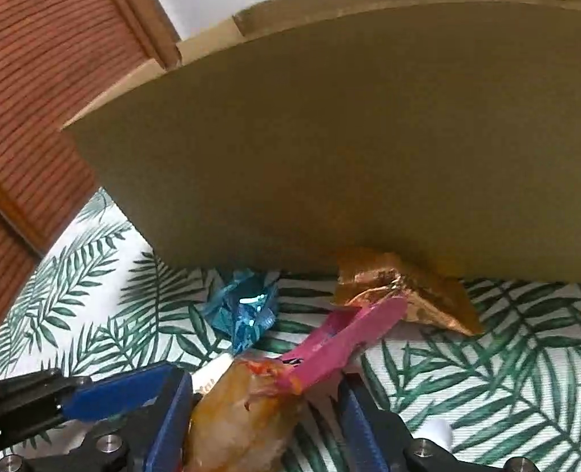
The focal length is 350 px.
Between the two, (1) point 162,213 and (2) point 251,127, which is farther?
(1) point 162,213

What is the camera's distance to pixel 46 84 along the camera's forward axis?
2.177ft

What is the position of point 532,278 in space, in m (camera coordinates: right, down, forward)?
(0.113, 0.015, 0.135)

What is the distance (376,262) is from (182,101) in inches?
3.89

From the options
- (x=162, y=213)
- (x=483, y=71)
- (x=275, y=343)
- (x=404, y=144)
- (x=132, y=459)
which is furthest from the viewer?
(x=162, y=213)

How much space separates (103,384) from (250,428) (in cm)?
8.4

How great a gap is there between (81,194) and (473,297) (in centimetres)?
87.8

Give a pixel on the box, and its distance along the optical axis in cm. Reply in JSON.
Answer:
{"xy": [387, 137], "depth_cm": 11.2}

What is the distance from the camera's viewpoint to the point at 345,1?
264 mm

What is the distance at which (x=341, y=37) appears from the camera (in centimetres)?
9.0

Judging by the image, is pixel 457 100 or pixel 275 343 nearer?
pixel 457 100

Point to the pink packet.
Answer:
[342,343]

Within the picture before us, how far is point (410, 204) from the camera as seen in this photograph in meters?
0.13

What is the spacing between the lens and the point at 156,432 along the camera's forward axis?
0.07m

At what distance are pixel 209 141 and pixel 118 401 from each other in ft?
0.41

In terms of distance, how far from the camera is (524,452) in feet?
0.29

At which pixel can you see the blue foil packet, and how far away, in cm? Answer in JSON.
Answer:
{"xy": [245, 311], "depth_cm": 15.2}

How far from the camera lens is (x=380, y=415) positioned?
87mm

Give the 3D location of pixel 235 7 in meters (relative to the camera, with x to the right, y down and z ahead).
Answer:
(-0.275, -1.328, 1.690)

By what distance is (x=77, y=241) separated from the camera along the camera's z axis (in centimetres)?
33.9
